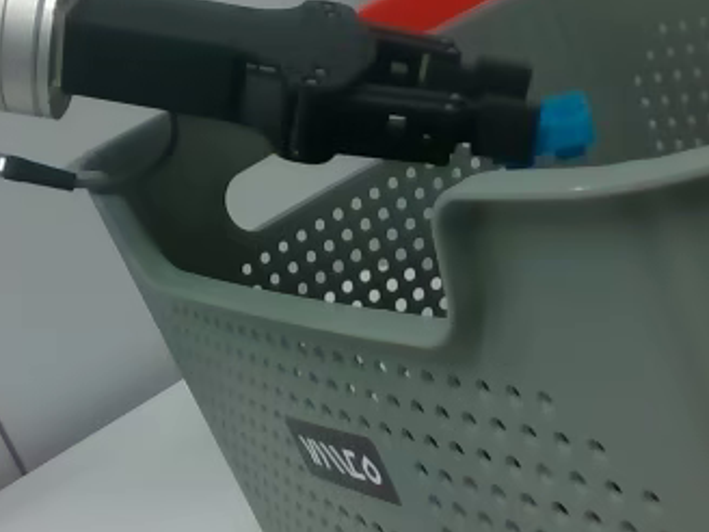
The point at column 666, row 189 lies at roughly 8.6 inches from the camera.
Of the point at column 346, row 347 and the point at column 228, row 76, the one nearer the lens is the point at column 346, row 347.
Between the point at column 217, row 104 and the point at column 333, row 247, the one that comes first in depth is the point at column 217, row 104.
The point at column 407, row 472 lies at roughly 13.7 inches from the camera.
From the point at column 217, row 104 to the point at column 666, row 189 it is 8.9 inches.
